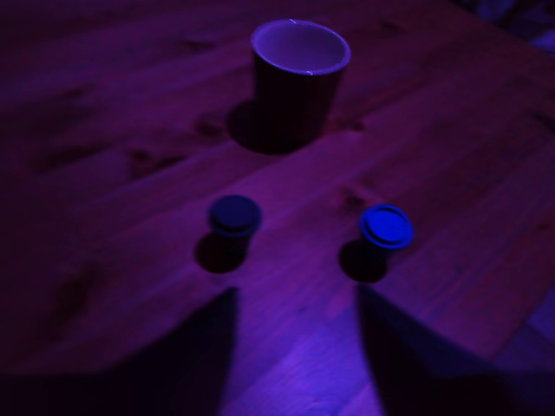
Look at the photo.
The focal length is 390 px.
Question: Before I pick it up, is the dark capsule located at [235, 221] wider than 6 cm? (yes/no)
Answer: no

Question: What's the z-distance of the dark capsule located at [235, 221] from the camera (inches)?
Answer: 10.3

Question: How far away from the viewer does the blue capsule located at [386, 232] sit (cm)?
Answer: 27.1

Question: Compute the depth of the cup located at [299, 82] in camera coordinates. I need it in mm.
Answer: 310

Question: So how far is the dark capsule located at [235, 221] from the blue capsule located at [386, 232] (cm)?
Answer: 10.4

